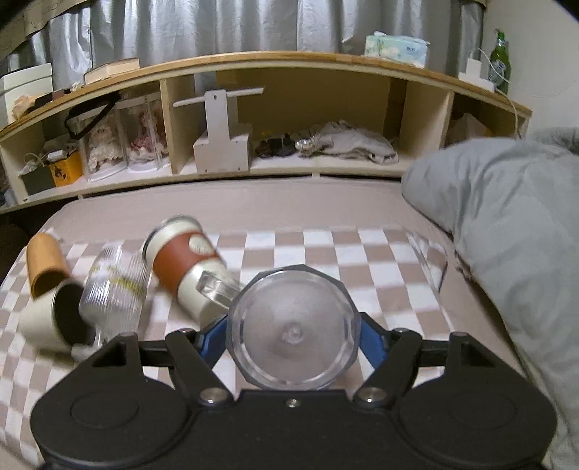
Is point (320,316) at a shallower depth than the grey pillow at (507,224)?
yes
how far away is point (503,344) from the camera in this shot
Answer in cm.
33.1 cm
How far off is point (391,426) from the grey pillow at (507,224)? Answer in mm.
441 mm
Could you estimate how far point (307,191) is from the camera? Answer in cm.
58.3 cm
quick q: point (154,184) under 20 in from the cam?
no
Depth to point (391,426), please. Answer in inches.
1.8 in
